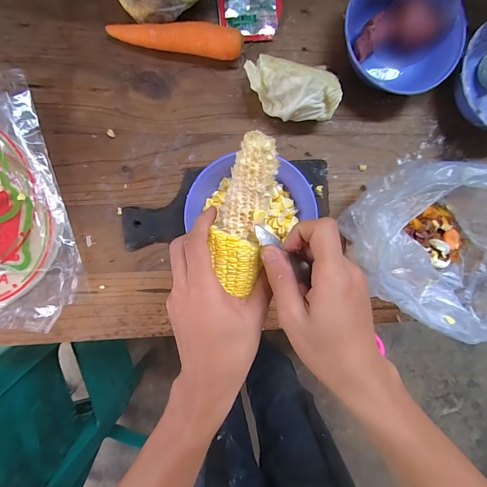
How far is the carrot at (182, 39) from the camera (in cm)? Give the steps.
Opposite edges: (105, 26), (241, 48)
True size ≈ 16.6 cm
Size in the image = √((241 − 105)² + (48 − 26)²) = 138 px
Focal length ≈ 300 px
Depth = focal length × true size / size in the image = 300 × 16.6 / 138 = 36.1 cm
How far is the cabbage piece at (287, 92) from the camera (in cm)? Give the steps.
Opposite edges: (243, 68), (342, 93)
True size ≈ 12.1 cm
Size in the image = √((342 − 243)² + (93 − 68)²) = 102 px
Depth = focal length × true size / size in the image = 300 × 12.1 / 102 = 35.6 cm
